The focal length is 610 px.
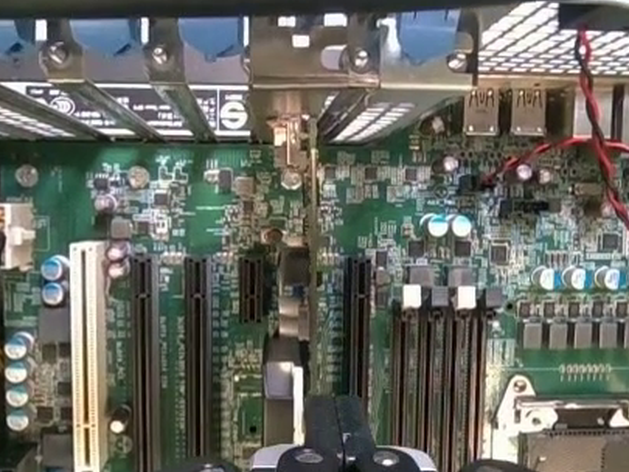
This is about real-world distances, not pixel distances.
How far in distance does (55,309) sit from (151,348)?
0.039m

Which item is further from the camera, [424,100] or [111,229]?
[111,229]

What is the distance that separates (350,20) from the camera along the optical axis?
124 mm

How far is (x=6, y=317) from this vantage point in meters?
0.228

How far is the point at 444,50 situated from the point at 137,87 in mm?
65

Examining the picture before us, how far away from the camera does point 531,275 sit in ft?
0.808

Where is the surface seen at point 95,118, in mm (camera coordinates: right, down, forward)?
(-65, -35, 178)

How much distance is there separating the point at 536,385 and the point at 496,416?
2.1cm

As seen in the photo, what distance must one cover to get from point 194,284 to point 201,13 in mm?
153

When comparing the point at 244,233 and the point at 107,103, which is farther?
the point at 244,233

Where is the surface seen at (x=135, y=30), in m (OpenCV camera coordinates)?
(-0.034, -0.039, 0.114)

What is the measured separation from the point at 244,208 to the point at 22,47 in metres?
0.125

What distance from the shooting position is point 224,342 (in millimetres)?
237

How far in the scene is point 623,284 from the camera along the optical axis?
24.6cm

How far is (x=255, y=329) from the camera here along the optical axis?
23.8cm

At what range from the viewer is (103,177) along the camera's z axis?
230 millimetres

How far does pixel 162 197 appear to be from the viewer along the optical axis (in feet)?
0.761

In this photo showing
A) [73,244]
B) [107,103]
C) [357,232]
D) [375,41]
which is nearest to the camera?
[375,41]

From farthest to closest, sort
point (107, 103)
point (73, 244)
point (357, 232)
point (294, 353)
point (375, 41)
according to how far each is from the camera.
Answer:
1. point (357, 232)
2. point (73, 244)
3. point (294, 353)
4. point (107, 103)
5. point (375, 41)

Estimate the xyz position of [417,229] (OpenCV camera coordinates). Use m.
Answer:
(0.040, -0.003, 0.242)

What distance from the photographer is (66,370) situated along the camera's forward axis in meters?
0.230

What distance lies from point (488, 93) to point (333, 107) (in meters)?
0.094
